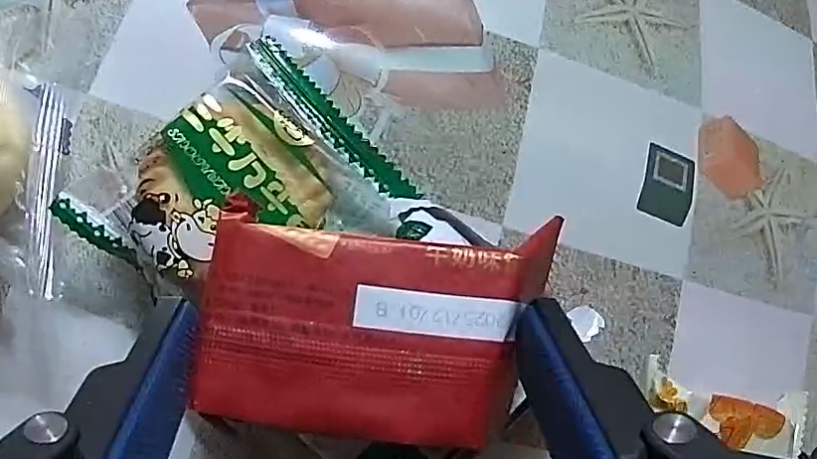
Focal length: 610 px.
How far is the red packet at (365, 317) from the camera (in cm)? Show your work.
Real size ~ 6.0 cm
Opposite edges: (203, 299), (510, 334)
Size in pixels = sqrt((510 - 203)**2 + (334 - 299)**2) = 309 px
Depth = focal length * real size / size in pixels = 610 * 6.0 / 309 = 11.8 cm
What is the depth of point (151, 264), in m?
0.139
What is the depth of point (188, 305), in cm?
10.5
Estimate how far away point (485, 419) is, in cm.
10.7
